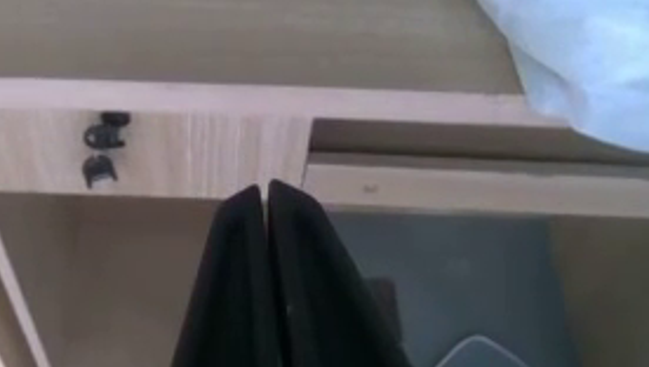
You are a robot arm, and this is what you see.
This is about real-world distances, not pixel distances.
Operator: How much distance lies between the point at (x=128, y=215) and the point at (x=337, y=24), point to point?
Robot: 68.2 cm.
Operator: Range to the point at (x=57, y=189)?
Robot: 62.5 cm.
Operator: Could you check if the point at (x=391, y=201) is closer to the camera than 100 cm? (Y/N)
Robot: Y.
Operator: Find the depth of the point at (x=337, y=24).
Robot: 58.8 cm.
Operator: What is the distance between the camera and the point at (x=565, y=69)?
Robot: 53.7 cm.
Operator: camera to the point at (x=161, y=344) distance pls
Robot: 104.2 cm.
